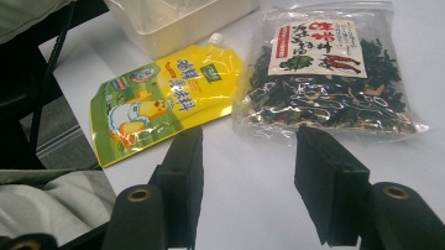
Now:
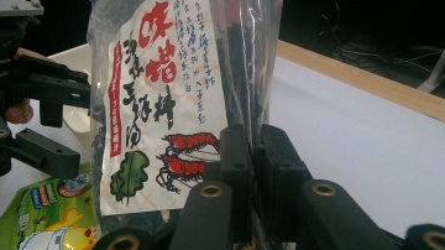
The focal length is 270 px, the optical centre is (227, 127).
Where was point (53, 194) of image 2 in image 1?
[127, 82]
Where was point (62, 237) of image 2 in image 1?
[138, 107]
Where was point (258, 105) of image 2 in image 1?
moved
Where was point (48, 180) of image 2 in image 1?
[123, 74]
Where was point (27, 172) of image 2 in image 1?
[105, 75]
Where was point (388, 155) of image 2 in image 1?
[434, 42]
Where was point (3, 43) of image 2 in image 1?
moved
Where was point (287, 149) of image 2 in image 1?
on the gripper
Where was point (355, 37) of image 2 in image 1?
out of view
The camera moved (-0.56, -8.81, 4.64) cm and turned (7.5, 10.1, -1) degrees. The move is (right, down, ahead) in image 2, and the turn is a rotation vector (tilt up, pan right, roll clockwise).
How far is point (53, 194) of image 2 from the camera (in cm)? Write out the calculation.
Same point in image 1: (127, 82)
Lens distortion: small
Corrected for the turn = (127, 82) rotated by (-7.5, -10.1, 1) degrees = (71, 113)
Shift in y = 113 − 194 = -81 px
Pixels from centre = 113 − 127 = -14 px
Depth = (focal length × move down − pixels from centre × move ahead) / shift = (270 × (-8.81) − (-14) × 4.64) / (-81) = (-2378.7 − (-64.96)) / (-81) = -2313.74 / (-81) = 28.6 cm
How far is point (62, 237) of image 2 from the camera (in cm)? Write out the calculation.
Same point in image 1: (138, 107)
Lens distortion: small
Corrected for the turn = (138, 107) rotated by (-7.5, -10.1, 1) degrees = (82, 140)
Shift in y = 140 − 237 = -97 px
Pixels from centre = 140 − 127 = 13 px
Depth = (focal length × move down − pixels from centre × move ahead) / shift = (270 × (-8.81) − 13 × 4.64) / (-97) = (-2378.7 − 60.32) / (-97) = -2439.02 / (-97) = 25.1 cm
